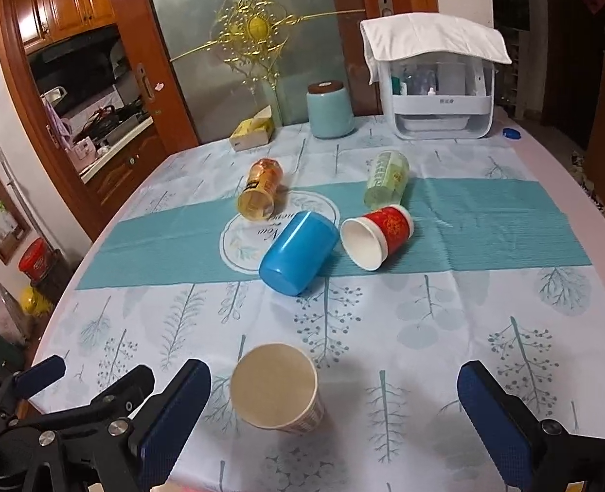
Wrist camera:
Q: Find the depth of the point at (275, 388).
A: Approx. 21.7 cm.
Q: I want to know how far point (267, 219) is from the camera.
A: Approx. 53.0 cm.
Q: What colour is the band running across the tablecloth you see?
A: Teal
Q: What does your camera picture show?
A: It shows my gripper's dark fingers over a table with an upright paper cup, several cups lying on their sides, and some household items at the back.
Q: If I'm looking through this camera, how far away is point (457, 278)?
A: Approx. 34.6 cm.
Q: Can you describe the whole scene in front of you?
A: I'm looking at a table covered with a pale cloth that has plant patterns and a teal band across it. Several cups lie on their sides on the band, while a paper cup stands nearer to my gripper. Behind them are a lidded canister, a tissue box and a white rack with a cloth over it, with a kitchen visible through a doorway on the left.
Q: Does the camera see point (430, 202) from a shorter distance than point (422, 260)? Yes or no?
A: No.
